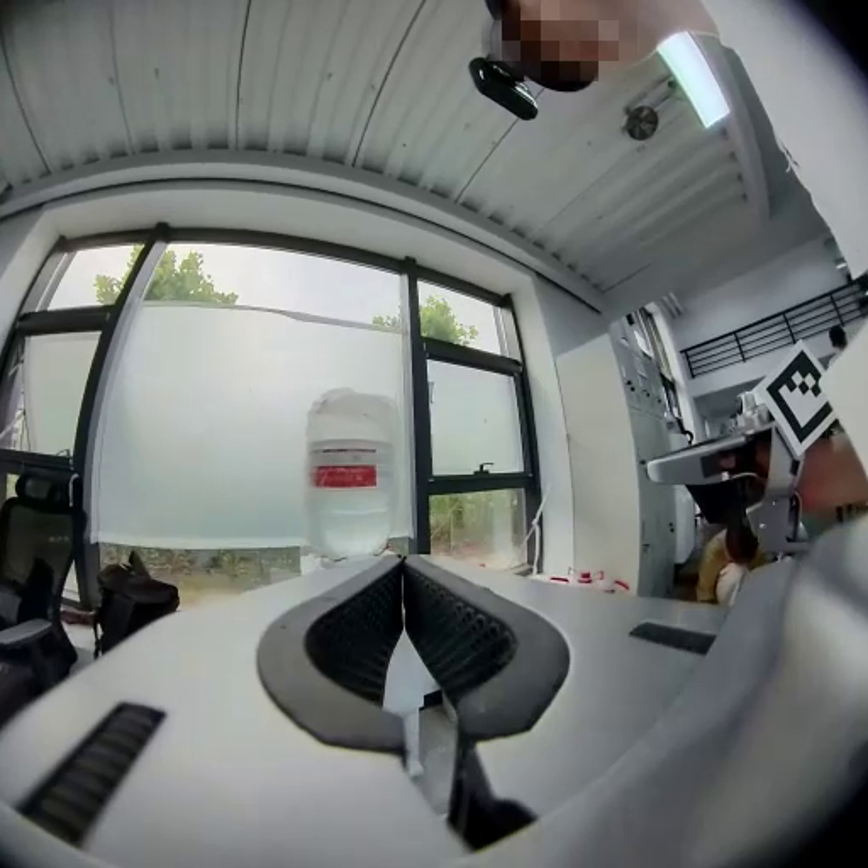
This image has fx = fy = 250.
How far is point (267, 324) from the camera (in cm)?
119.5
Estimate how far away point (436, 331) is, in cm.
159.0
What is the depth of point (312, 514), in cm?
60.4
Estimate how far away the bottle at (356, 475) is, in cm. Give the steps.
Real size ≈ 22.7 cm
Edge pixels: (309, 475), (397, 475)
Size in the image = 397 − 309 = 88 px
Distance from the camera = focal length × real size / size in the image = 250 × 22.7 / 88 = 64.5 cm
